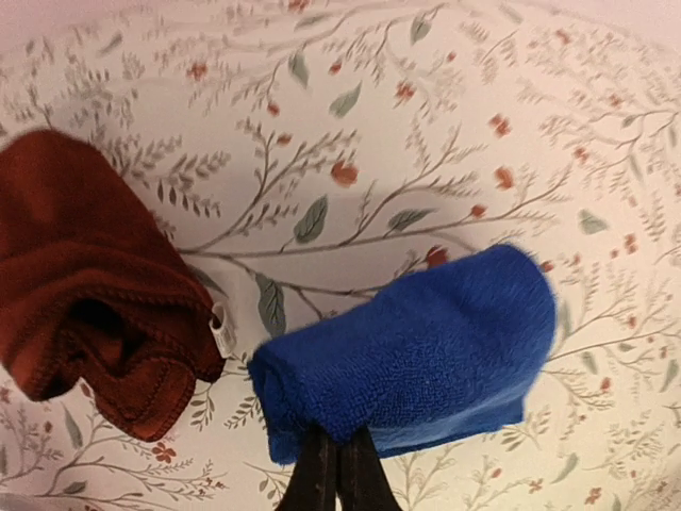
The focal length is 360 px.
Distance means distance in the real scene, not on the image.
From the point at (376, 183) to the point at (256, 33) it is 14 cm.
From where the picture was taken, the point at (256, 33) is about 22 cm away.
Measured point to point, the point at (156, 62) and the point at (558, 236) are 31 cm apart.
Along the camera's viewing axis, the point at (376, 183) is 21 cm out.
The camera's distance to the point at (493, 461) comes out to 19 cm.
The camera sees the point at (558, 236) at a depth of 21 cm.
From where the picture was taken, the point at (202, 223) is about 20 cm away.
